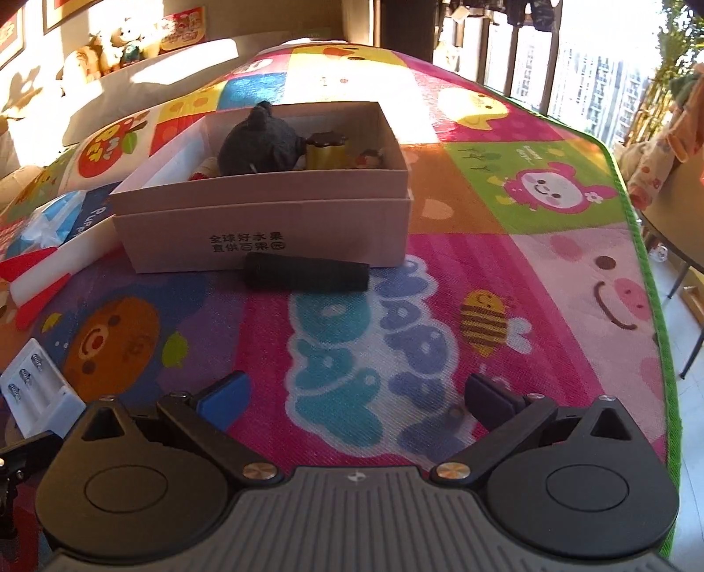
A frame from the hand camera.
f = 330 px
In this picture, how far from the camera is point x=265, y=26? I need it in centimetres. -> 107.0 centimetres.
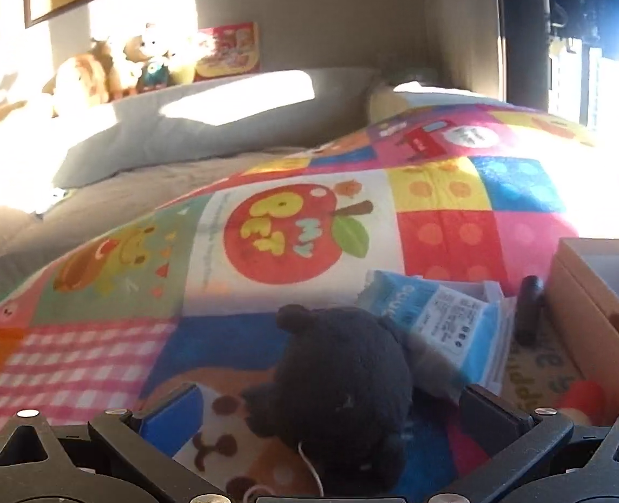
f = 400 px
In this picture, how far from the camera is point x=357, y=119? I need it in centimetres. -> 127.3 centimetres.
